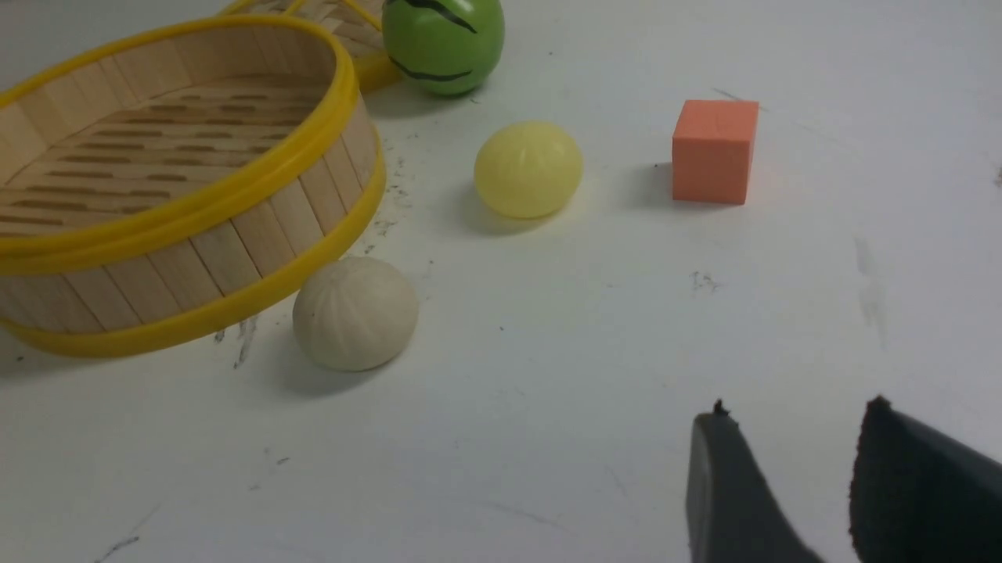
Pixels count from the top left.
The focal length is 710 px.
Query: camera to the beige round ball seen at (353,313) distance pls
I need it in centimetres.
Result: 28.9
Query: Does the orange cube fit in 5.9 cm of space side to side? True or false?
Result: True.
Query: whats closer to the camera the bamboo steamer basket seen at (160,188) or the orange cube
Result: orange cube
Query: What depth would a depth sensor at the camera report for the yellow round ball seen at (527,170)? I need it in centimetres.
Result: 33.9
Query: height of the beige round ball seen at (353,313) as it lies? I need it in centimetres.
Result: 3.8
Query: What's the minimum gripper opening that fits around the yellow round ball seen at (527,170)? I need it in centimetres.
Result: 5.4
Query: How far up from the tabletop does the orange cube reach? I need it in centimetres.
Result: 3.6
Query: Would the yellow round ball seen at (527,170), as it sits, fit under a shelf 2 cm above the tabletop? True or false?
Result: False.
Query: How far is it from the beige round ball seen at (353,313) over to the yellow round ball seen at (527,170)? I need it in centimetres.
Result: 11.0
